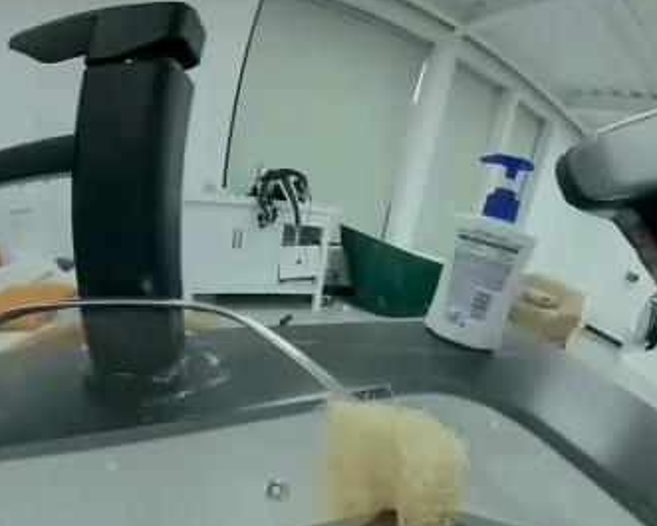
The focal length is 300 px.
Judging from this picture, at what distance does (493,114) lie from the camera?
3.127 m

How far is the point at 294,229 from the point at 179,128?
1.994 metres

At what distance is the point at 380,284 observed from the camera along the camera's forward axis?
2.454 m

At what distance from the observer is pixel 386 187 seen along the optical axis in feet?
9.896

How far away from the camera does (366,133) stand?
2825 mm

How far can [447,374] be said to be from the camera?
0.646 feet

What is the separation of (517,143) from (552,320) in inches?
96.36

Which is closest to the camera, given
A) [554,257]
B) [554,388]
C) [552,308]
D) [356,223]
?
[554,388]

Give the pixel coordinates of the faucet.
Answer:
[135,189]

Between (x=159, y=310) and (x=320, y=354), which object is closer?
(x=159, y=310)

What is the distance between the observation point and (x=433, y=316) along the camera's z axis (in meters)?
0.270

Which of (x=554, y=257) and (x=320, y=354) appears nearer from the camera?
(x=320, y=354)

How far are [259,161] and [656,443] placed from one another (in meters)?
2.797

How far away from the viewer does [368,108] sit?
276.6cm

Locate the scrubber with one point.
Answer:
(395, 471)

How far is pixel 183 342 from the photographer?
0.573 feet

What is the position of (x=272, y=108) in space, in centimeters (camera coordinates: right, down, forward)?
(-47.6, -126.4, 254.1)

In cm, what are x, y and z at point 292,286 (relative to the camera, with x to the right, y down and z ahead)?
(-26.8, 17.2, 231.3)

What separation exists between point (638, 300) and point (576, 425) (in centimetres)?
499.3
